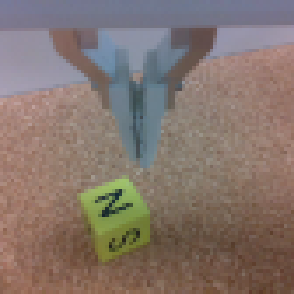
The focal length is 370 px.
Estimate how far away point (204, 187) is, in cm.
29.5
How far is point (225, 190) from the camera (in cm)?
29.3
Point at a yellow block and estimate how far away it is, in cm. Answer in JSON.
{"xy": [117, 218], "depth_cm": 22.7}
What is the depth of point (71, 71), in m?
0.399
